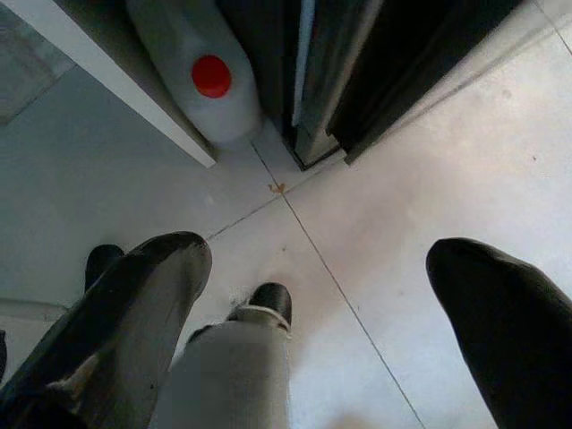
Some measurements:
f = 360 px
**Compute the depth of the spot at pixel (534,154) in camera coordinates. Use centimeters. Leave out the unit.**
62.6

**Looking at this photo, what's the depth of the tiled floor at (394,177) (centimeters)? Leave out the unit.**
61.9

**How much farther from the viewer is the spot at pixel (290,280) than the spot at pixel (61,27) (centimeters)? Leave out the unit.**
44.0

